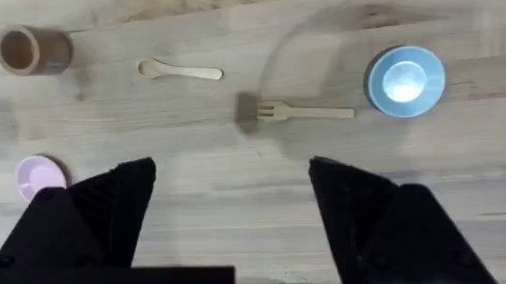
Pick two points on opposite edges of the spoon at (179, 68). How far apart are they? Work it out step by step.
Actual size ~ 11.0 cm
Endpoints: (137, 68), (222, 70)
Size in pixels = sqrt((222 - 137)**2 + (70 - 68)**2) = 85 px
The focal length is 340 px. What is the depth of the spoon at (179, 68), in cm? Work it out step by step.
Distance = focal length * actual size / size in pixels = 340 * 11.0 / 85 = 44.0 cm
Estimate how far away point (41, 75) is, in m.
0.459
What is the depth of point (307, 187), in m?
0.430
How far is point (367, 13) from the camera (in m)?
0.376
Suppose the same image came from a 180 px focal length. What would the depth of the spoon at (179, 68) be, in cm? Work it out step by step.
Distance = focal length * actual size / size in pixels = 180 * 11.0 / 85 = 23.3 cm
